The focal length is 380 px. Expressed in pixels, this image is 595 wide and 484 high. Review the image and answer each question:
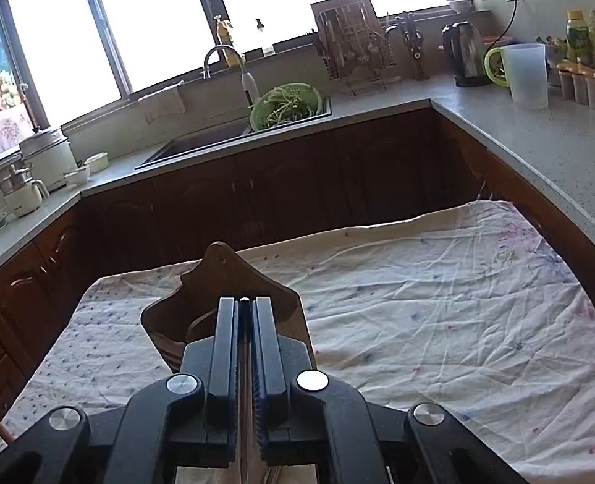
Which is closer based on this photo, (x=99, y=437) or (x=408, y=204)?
(x=99, y=437)

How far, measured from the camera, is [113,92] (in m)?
1.919

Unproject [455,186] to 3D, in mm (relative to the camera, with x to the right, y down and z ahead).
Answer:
(510, -166, 1134)

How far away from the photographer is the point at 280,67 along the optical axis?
165.1cm

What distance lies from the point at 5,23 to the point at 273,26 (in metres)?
1.788

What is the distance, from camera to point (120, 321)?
0.589 metres

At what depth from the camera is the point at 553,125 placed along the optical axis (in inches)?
26.85

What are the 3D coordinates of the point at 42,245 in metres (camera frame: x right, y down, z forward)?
(-0.934, 0.031, 1.179)

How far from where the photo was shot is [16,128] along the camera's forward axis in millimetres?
1763

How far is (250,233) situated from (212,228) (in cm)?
15.2

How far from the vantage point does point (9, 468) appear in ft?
0.147

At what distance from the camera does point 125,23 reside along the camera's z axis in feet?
5.695

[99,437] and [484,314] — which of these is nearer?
[99,437]

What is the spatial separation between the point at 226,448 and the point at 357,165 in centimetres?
128.7

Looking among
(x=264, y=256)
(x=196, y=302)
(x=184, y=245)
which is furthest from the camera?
(x=184, y=245)

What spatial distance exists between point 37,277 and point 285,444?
1403 millimetres

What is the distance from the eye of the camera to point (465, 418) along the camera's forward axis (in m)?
0.306

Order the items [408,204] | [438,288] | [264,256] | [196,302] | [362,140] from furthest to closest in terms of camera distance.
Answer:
1. [408,204]
2. [362,140]
3. [264,256]
4. [438,288]
5. [196,302]

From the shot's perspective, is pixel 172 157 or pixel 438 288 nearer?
pixel 438 288

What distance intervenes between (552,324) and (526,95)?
0.725 m

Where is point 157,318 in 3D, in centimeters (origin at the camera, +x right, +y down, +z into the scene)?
(-13.6, 7.7, 35.5)

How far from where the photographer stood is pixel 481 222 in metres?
0.546

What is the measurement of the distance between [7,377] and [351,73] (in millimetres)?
1761
